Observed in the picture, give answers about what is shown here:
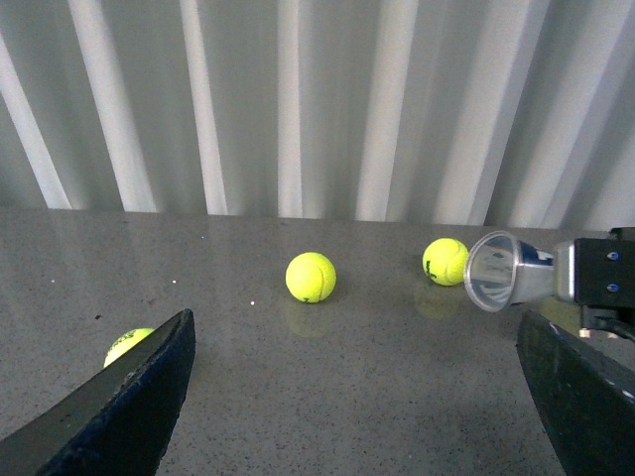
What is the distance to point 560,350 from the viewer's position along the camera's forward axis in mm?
83

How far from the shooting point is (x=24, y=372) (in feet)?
1.373

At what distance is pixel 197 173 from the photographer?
0.724 meters

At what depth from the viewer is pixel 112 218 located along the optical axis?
2.347 feet

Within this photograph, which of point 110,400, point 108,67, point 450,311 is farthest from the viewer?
point 108,67

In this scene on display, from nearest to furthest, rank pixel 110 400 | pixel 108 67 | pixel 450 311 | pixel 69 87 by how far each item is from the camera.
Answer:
pixel 110 400, pixel 450 311, pixel 108 67, pixel 69 87

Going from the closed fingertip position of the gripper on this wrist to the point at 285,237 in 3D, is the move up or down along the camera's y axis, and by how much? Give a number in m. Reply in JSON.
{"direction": "up", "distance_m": 0.032}

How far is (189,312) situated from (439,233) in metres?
0.677

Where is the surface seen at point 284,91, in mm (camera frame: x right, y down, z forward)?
(-52, -241, 626)

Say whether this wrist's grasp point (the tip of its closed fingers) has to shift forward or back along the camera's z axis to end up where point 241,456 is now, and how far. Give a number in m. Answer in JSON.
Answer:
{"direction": "forward", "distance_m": 0.249}

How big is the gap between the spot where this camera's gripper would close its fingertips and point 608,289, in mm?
291

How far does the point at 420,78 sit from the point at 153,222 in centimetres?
51.6

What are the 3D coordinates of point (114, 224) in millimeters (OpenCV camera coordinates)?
(-359, -34, 698)

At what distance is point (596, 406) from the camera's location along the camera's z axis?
0.245 feet

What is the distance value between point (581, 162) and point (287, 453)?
675mm

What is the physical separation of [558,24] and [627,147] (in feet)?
0.827

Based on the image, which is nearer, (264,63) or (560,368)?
(560,368)

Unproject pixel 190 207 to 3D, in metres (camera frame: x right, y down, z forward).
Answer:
(-0.246, -0.070, 0.773)

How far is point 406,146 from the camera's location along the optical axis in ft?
2.214

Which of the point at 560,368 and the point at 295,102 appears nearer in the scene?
the point at 560,368

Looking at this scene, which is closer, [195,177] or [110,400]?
[110,400]

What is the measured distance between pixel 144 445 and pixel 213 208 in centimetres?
69.4

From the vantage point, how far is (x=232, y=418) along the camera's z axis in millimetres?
382

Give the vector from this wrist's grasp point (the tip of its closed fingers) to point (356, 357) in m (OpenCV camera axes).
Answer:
(0.037, 0.111, 0.357)

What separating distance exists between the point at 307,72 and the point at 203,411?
1.602 feet

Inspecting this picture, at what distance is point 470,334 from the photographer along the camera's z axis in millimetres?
502

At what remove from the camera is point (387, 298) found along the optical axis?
1.820 ft
